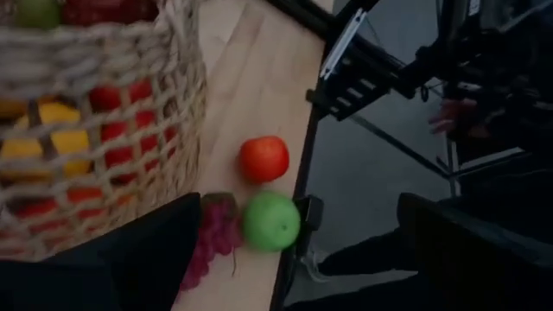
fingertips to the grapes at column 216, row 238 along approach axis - 20.3 cm.
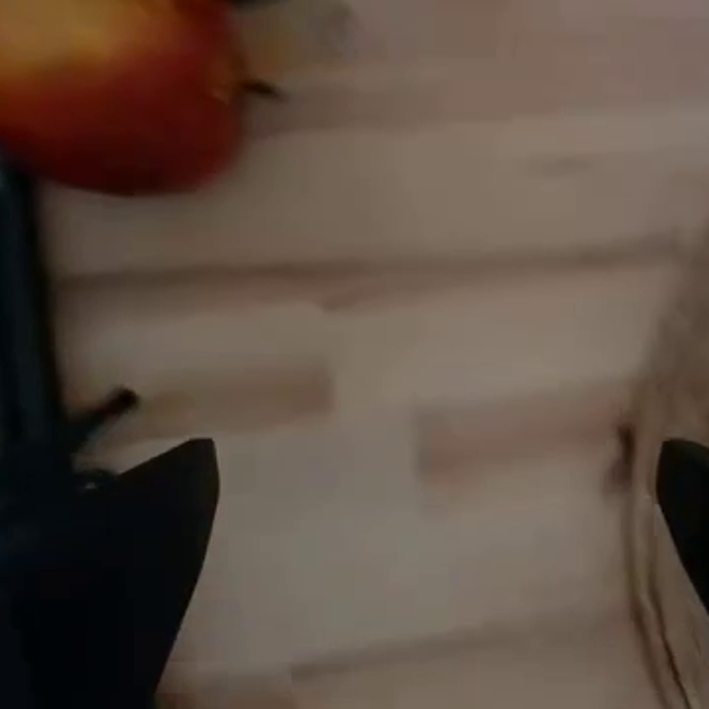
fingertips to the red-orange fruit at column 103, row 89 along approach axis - 10.1 cm.
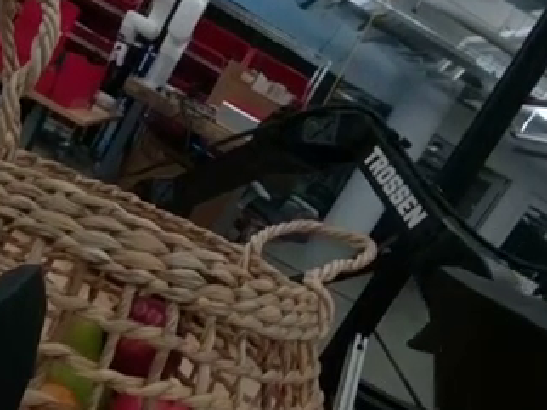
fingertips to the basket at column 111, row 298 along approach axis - 12.2 cm.
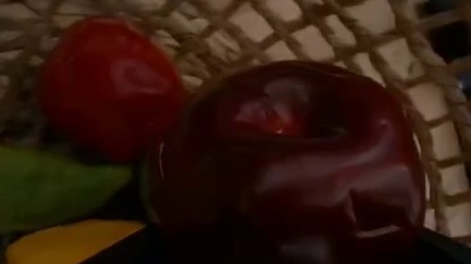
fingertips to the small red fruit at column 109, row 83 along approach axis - 5.7 cm.
